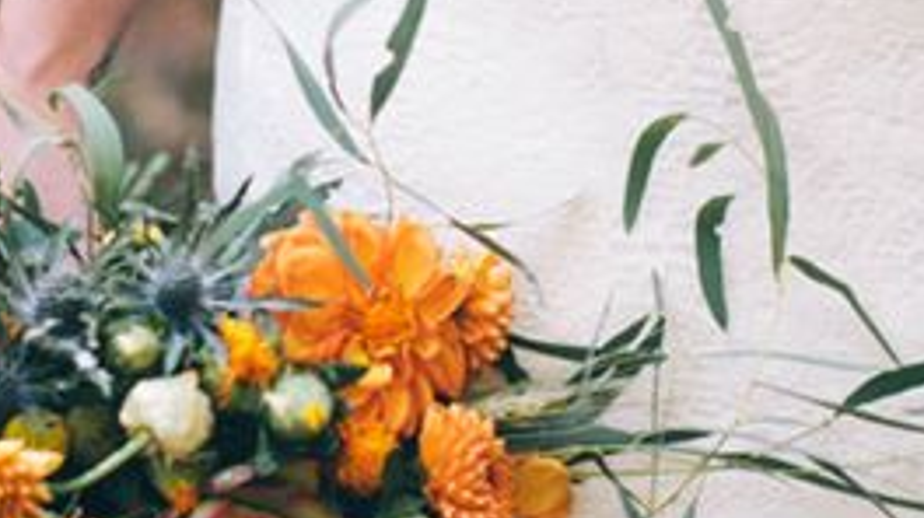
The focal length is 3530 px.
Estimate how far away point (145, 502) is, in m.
0.974
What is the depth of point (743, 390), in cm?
101.3
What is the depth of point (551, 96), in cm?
101.7
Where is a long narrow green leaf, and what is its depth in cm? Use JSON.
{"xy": [757, 113], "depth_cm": 95.4}
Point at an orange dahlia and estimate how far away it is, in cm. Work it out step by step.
Location: (383, 309)
Opposite edges: (264, 243), (477, 365)
Size in the image = √((477 - 264)² + (365 - 243)²) = 245 px
Real size ≈ 6.8 cm
Distance from the camera = focal length · real size / size in the image = 3530 · 6.8 / 245 = 98.0 cm
